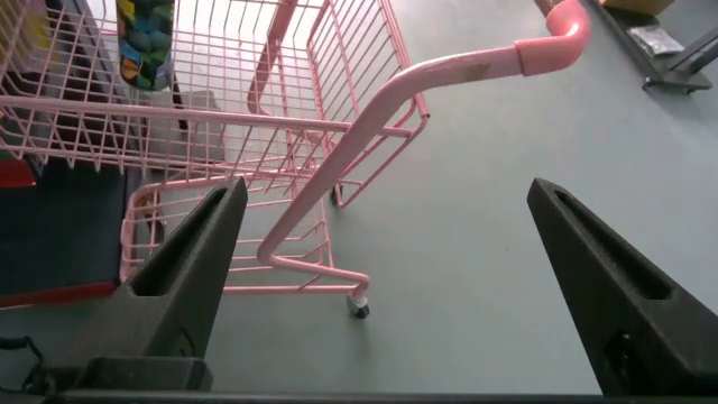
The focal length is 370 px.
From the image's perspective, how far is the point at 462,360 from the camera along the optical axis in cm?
108.4

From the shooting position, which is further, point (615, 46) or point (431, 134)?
point (615, 46)

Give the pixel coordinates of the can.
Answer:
[146, 39]

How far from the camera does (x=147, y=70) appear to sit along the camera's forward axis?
49.4 centimetres

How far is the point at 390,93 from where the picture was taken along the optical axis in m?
0.323

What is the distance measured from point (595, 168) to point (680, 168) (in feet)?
1.925

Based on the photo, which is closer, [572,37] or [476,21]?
[572,37]

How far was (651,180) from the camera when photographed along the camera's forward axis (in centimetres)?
179.4

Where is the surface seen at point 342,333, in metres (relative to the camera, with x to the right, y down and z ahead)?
(-0.038, 0.364, 1.020)

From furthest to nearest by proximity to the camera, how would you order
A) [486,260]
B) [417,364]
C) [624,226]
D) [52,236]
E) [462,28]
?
[462,28], [624,226], [486,260], [417,364], [52,236]

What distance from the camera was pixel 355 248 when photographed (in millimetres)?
1145

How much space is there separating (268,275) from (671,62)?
8.832 ft

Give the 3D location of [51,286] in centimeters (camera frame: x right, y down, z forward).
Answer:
(-66.8, 18.3, 80.3)

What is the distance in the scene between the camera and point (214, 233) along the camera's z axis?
0.089 meters

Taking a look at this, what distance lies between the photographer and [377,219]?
1.217 meters

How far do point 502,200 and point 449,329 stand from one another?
57.1 centimetres

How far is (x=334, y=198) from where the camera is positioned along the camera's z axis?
1205mm

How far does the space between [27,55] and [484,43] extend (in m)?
2.026
